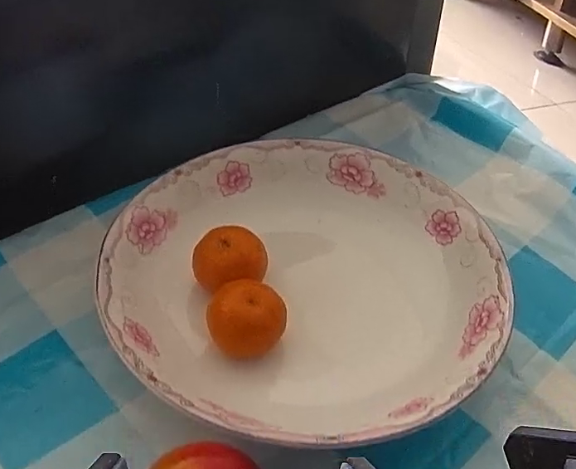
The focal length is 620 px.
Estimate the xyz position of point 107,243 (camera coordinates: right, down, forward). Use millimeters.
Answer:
(-78, 3, 263)

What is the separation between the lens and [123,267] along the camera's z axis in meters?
0.26

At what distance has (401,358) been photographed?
257 mm

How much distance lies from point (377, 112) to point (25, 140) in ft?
0.73

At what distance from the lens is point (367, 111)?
1.338 feet

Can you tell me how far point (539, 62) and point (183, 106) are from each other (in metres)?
1.10

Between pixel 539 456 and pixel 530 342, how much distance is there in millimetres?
133

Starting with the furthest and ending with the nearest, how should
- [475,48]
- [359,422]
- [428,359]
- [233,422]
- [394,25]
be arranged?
[475,48] → [394,25] → [428,359] → [359,422] → [233,422]

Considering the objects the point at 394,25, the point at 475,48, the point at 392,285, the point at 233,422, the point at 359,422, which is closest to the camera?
the point at 233,422

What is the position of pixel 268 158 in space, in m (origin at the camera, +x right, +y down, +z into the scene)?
(-0.010, -0.040, 0.321)

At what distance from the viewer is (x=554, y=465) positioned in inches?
5.68

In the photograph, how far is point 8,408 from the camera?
232 mm

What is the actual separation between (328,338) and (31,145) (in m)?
0.18

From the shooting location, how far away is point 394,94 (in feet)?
1.38

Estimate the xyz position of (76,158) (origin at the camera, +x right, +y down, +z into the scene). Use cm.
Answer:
(-11.1, -4.2, 31.6)

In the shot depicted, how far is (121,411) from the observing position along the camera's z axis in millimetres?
237

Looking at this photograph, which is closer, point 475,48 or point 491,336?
point 491,336

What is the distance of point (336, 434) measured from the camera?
0.671ft

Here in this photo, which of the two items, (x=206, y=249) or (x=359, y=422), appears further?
(x=206, y=249)

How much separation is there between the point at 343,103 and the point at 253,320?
0.22m

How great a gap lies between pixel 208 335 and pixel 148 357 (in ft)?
0.12

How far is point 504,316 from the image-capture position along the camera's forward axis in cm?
24.1

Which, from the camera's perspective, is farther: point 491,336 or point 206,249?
point 206,249
